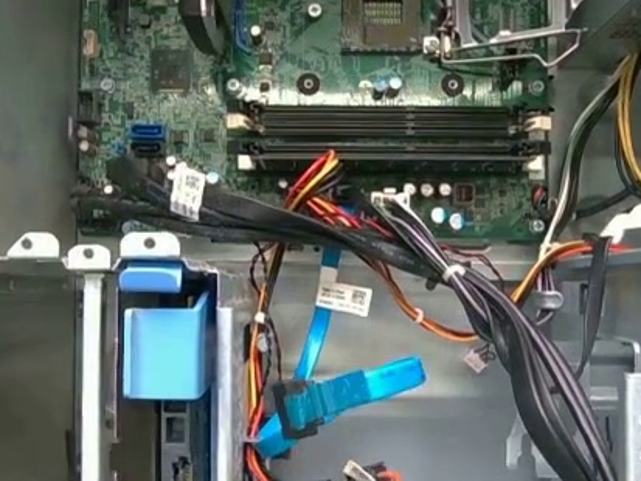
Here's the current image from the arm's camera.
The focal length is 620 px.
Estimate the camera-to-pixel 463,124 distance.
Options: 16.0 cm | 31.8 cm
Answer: 31.8 cm
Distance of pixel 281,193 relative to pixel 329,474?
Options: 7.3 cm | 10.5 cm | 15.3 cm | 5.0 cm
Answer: 15.3 cm
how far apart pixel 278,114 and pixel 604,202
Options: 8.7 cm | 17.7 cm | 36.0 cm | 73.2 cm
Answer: 17.7 cm
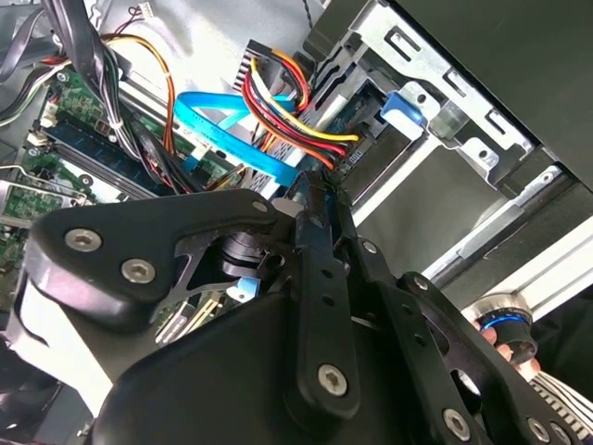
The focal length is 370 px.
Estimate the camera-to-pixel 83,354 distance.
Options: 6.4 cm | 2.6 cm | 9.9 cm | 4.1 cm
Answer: 6.4 cm
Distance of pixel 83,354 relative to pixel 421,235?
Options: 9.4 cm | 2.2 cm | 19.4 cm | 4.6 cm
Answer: 19.4 cm
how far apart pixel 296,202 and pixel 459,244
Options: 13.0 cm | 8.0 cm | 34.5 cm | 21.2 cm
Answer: 8.0 cm
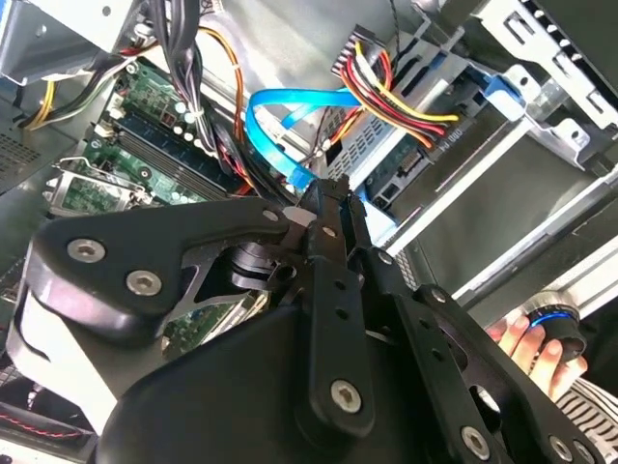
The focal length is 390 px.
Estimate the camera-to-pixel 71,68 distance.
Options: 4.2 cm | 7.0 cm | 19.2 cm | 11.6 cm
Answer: 19.2 cm
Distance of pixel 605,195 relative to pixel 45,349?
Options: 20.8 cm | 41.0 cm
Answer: 20.8 cm
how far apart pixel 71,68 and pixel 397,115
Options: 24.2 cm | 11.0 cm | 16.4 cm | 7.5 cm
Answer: 16.4 cm
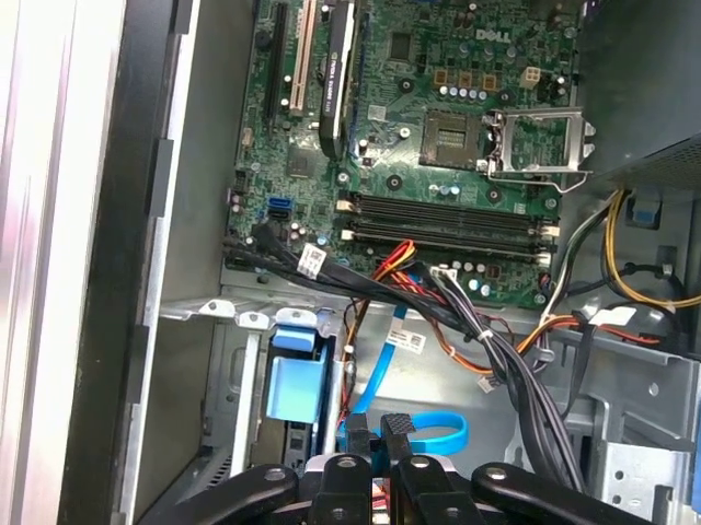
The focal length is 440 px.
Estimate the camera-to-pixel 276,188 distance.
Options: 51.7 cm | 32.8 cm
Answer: 32.8 cm
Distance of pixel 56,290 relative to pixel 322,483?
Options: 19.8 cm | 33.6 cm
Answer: 33.6 cm
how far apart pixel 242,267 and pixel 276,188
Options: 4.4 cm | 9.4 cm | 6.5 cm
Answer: 6.5 cm
